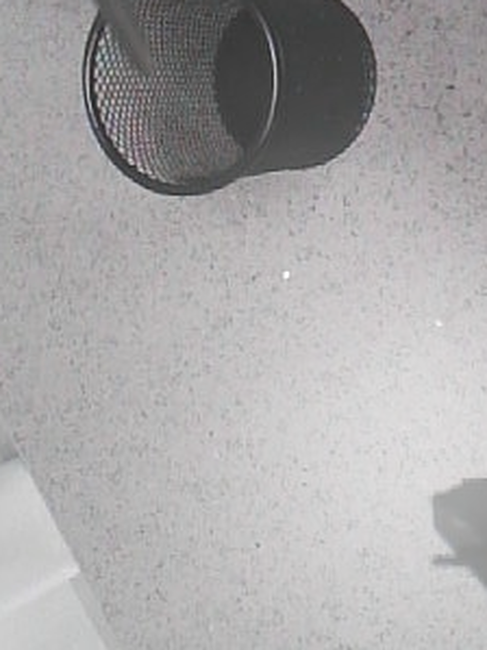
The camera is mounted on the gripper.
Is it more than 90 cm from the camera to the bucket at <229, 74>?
no
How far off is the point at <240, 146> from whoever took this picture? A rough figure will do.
About 49 cm from the camera.
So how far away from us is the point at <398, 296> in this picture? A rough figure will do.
47 cm or so.
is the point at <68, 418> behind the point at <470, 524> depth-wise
yes
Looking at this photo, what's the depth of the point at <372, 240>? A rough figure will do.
It's roughly 47 cm from the lens.
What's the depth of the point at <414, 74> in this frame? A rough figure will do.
About 45 cm from the camera.
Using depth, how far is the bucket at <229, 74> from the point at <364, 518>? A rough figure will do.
approx 21 cm
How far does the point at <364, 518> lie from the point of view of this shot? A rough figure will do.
Around 50 cm.
